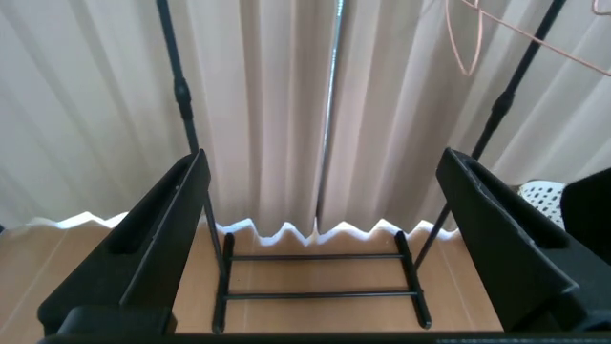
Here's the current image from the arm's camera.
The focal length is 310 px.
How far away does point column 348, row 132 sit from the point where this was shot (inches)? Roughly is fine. 41 in
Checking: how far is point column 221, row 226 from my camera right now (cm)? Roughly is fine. 143 cm
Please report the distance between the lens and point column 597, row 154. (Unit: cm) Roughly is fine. 114 cm
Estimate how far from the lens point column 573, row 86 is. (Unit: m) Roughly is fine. 0.95 m
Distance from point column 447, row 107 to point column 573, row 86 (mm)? 369 mm
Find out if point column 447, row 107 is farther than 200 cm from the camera No
